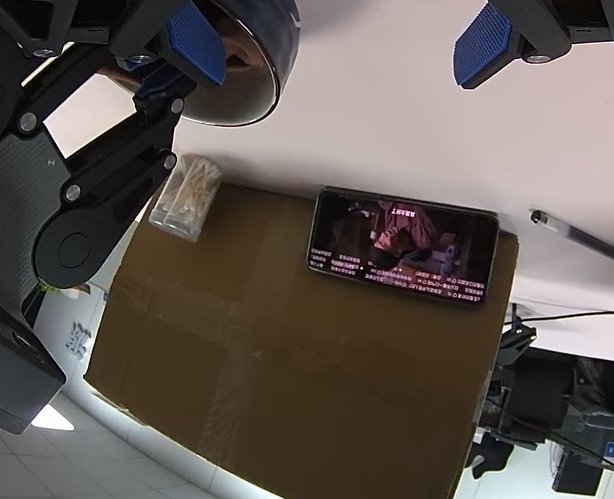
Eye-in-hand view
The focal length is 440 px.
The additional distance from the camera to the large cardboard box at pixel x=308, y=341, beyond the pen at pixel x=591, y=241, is 3.3 inches.
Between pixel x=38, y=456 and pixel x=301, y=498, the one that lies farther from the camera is pixel x=38, y=456.
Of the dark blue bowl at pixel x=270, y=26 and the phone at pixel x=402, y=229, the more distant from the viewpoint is the phone.
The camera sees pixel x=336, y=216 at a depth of 15.4 inches.
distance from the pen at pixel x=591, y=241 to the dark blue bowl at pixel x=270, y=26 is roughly 11.9 inches
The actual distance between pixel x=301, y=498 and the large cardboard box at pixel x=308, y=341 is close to 5.8 inches.
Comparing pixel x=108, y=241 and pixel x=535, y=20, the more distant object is pixel x=108, y=241.
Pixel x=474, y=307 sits 13.7 inches from the camera.
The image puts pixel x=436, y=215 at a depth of 13.8 inches.
